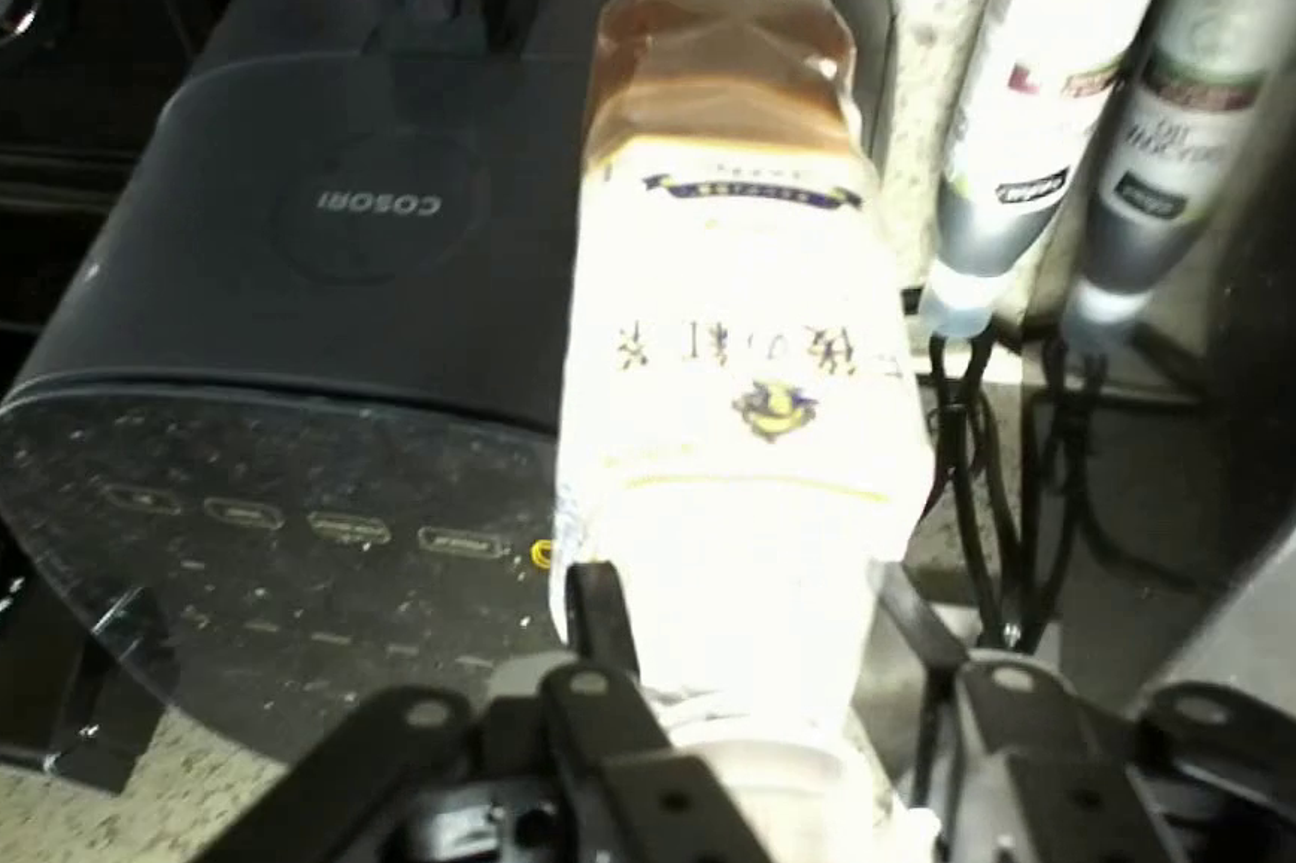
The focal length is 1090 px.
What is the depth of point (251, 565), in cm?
33.1
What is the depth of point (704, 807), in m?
0.096
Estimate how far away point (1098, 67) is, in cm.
39.1
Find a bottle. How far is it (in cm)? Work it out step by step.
Location: (1011, 201)
Opposite edges: (950, 125), (1073, 175)
Apparent size = √((1073 − 950)² + (175 − 125)²) = 133 px
True size ≈ 5.1 cm
Distance from the camera = focal length × true size / apparent size = 1090 × 5.1 / 133 = 41.8 cm
